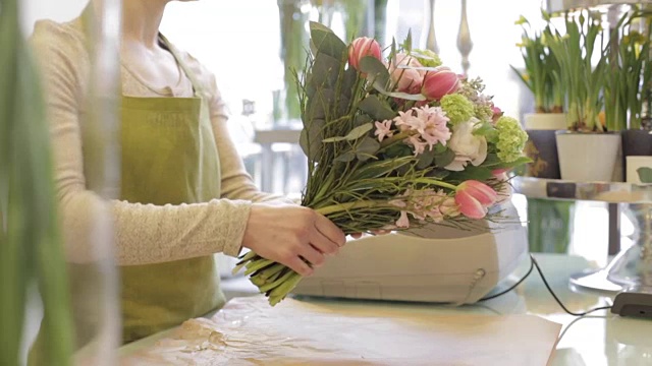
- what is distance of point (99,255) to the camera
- 1.17 m.
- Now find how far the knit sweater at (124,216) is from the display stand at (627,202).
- 0.89 m.
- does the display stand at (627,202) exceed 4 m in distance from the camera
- No.
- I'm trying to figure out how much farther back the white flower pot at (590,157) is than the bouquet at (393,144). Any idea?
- 0.54 m.
